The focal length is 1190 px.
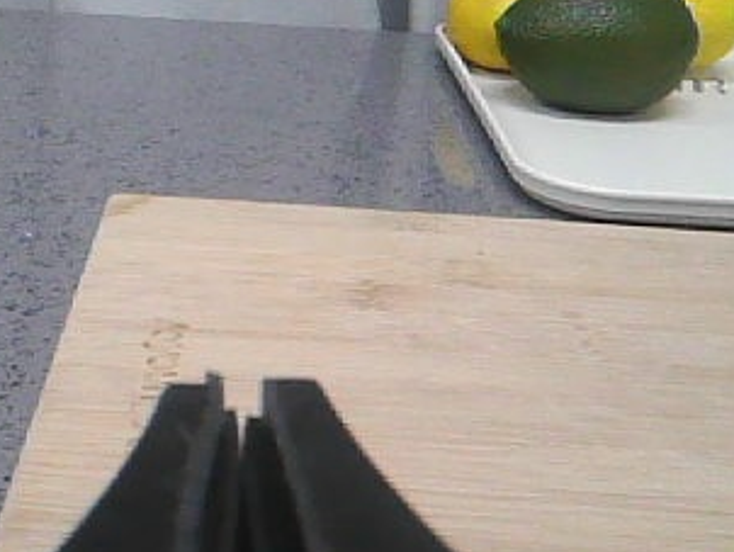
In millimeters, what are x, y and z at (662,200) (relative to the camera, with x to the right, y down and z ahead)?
(104, -27, 436)

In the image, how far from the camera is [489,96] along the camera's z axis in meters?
0.573

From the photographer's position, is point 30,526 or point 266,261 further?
point 266,261

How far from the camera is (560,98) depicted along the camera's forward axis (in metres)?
0.546

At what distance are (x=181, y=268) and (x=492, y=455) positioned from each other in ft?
0.367

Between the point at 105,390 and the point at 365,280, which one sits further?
the point at 365,280

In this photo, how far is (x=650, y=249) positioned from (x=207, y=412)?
0.289 metres

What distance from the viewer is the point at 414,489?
0.833 ft

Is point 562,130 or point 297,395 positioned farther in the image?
point 562,130

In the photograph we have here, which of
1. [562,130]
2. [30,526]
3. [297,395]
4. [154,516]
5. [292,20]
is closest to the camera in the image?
[154,516]

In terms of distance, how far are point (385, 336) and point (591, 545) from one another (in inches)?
3.37

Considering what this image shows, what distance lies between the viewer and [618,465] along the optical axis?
272 millimetres

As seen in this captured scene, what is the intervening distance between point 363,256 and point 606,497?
119mm

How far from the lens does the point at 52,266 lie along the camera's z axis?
14.34 inches

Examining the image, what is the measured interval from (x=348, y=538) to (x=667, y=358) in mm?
244

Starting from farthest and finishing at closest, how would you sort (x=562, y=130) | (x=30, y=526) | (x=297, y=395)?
1. (x=562, y=130)
2. (x=30, y=526)
3. (x=297, y=395)

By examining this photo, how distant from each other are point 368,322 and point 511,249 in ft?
0.235

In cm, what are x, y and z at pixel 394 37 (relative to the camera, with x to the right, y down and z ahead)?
(1.6, -13.6, 67.7)

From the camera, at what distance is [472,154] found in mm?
498

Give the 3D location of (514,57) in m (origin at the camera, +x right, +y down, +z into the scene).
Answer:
(0.067, -0.099, 0.545)

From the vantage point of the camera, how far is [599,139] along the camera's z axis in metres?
0.527

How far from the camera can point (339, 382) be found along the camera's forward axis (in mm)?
289

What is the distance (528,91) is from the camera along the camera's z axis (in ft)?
1.916
